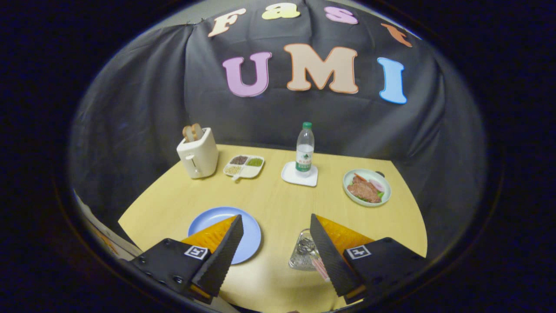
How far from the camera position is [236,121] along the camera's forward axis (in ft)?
2.522

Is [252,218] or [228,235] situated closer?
[228,235]

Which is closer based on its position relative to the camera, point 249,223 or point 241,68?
point 249,223

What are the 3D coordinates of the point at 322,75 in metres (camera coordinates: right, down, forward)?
(0.188, -0.450, 0.514)

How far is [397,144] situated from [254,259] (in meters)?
0.826

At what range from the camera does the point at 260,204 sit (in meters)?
0.428

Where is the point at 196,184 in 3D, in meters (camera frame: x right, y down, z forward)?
(-0.351, 0.103, 0.505)

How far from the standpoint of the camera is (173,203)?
399 mm

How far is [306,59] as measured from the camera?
0.486 meters

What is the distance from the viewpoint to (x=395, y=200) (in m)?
0.386

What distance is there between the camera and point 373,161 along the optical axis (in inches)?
24.24

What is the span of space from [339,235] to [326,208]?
339 mm

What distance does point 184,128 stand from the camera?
0.515 metres

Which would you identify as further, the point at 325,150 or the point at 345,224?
the point at 325,150

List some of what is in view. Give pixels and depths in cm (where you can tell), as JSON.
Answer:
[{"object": "water bottle", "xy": [305, 149]}, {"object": "divided snack dish", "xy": [244, 166], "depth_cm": 59.3}, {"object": "white toaster", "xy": [198, 154], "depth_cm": 47.6}, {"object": "yellow table", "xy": [282, 204], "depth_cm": 42.7}, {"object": "wire cutlery holder", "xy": [303, 252]}, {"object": "pinkish handle", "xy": [320, 268]}]

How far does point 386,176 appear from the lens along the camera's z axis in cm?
50.9

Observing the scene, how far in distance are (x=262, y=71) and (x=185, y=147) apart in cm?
53.8

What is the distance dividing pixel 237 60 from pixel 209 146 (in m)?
0.553
